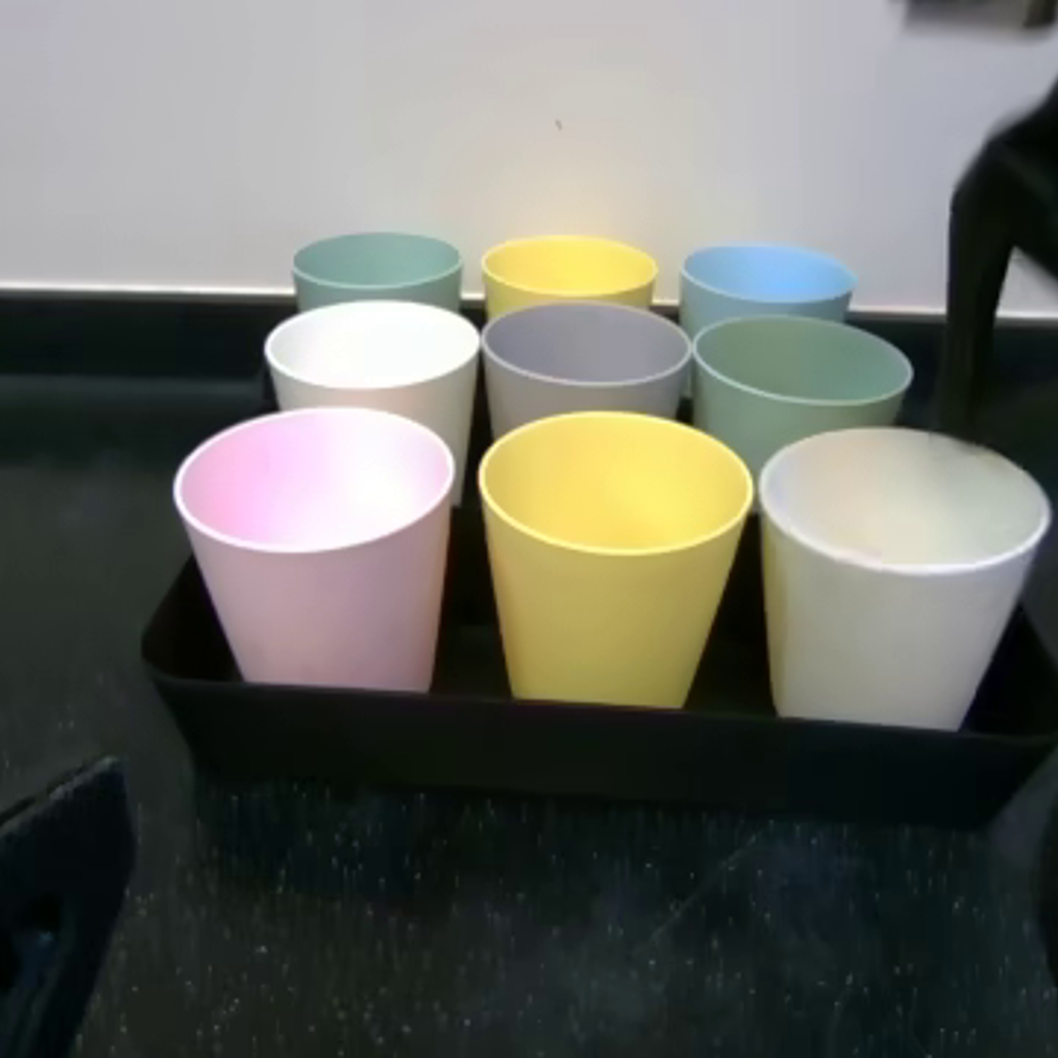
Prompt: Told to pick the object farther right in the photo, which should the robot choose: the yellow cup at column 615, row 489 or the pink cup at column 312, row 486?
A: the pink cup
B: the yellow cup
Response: B

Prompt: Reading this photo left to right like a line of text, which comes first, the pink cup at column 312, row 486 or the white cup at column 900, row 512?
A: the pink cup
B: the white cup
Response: A

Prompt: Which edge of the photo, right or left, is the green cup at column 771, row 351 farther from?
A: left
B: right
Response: A

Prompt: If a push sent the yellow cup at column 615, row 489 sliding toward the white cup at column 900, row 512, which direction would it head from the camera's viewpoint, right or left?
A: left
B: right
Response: B

